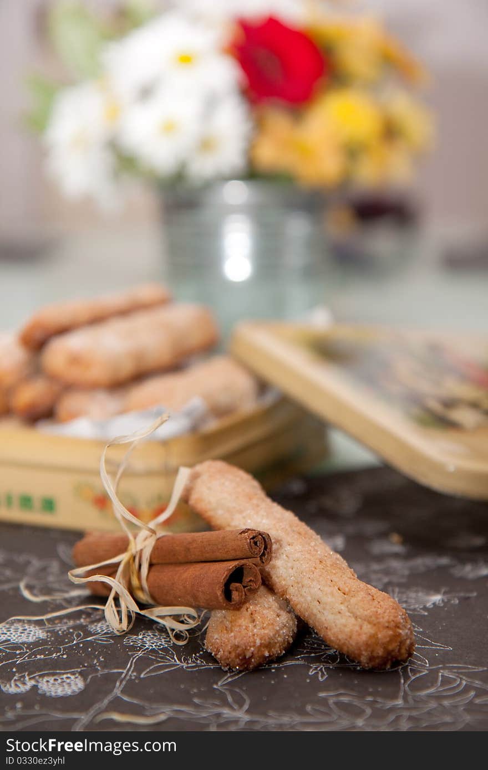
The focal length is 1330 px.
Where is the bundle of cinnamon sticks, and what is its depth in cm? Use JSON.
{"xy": [188, 566], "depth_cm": 48.8}
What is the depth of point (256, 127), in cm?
86.8
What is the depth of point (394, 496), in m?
0.640
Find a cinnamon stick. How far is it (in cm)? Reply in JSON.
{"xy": [181, 547], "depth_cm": 49.4}
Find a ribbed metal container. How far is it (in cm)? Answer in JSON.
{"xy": [246, 249], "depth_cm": 90.3}
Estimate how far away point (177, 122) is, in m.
0.817
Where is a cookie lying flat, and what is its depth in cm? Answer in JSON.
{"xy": [306, 570], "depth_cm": 47.4}
